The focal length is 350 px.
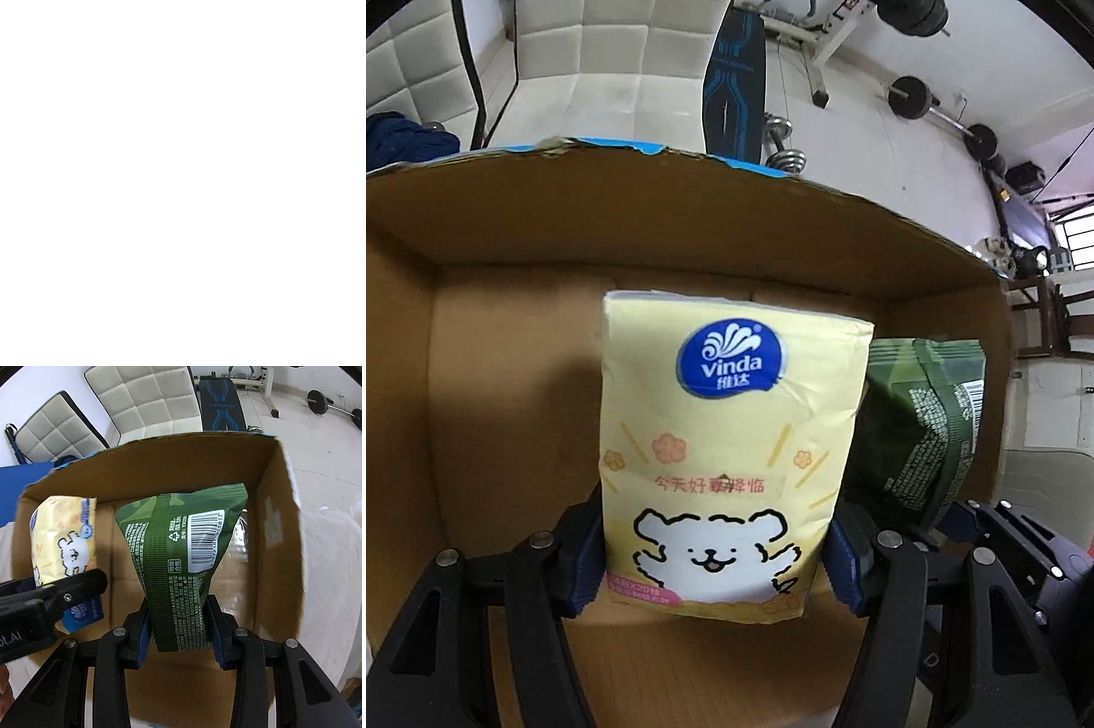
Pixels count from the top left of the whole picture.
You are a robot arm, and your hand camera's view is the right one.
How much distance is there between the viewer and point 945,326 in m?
0.185

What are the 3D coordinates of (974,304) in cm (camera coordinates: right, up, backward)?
(14.3, 3.7, -16.4)

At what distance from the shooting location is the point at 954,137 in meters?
1.441

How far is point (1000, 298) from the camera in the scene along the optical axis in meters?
0.146

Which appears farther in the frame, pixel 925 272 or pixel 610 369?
pixel 925 272

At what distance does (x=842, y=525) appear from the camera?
0.082 metres

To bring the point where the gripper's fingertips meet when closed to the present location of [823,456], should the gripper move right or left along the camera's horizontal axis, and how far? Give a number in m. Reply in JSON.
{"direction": "right", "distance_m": 0.028}

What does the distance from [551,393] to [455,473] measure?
0.080 metres

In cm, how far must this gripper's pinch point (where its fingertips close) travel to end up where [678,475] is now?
5.7

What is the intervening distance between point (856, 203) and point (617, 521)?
112 millimetres

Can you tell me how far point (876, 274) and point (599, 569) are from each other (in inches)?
6.88

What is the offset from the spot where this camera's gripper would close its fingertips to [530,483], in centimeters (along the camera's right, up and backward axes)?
(-10.3, -2.4, -2.9)

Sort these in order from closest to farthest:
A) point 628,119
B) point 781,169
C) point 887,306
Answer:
point 887,306 < point 628,119 < point 781,169

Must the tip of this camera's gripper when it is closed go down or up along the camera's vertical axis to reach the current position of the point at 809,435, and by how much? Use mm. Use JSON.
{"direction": "up", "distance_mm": 25}

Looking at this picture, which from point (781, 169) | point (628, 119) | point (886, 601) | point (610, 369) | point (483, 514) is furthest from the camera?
point (781, 169)

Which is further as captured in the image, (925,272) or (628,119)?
(628,119)

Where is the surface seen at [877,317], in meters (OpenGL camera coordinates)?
(0.102, 0.033, -0.224)

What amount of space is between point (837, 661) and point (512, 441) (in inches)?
9.17

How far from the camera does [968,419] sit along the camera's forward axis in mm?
109

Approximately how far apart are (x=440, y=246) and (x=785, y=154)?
1.026 meters

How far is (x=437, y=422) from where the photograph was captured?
0.450ft

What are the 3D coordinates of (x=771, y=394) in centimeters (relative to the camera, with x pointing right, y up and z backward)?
(0.9, -0.6, -7.4)

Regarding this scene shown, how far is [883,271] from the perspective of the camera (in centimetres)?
15.8

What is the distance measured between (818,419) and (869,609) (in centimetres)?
4.9

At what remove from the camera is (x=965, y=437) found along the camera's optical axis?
0.109 metres

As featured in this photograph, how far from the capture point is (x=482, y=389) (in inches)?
5.79
